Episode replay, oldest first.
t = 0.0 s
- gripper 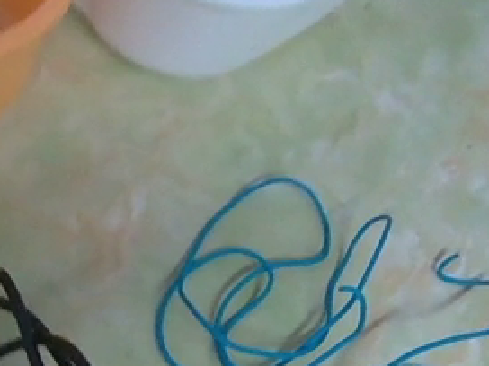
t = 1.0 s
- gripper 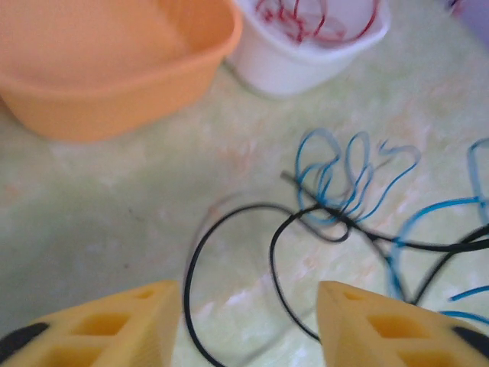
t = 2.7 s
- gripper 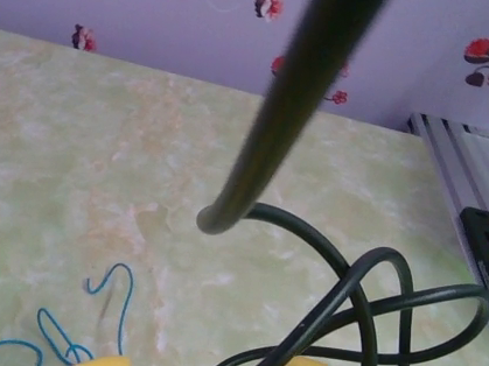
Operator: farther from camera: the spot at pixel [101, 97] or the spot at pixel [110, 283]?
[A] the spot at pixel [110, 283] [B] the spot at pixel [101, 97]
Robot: [B] the spot at pixel [101, 97]
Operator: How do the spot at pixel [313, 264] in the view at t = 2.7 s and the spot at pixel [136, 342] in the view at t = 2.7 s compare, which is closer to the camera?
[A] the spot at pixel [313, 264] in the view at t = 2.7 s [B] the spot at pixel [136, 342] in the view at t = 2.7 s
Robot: [B] the spot at pixel [136, 342] in the view at t = 2.7 s
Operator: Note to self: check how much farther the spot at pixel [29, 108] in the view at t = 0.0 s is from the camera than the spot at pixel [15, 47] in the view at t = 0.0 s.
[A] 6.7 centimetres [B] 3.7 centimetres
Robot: [A] 6.7 centimetres
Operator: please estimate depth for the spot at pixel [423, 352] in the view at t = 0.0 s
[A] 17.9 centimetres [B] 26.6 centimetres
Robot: [B] 26.6 centimetres
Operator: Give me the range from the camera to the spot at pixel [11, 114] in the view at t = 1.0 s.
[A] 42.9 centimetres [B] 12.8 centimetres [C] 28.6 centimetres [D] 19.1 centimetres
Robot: [D] 19.1 centimetres
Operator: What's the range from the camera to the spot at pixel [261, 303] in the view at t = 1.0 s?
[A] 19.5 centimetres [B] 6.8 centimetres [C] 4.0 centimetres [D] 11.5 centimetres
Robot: [A] 19.5 centimetres
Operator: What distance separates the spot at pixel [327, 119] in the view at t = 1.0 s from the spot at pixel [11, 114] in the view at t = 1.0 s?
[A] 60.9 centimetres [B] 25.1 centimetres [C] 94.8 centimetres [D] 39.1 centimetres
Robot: [B] 25.1 centimetres
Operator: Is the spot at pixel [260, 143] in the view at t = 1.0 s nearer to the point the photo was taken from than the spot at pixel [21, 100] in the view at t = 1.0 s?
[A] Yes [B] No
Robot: [B] No
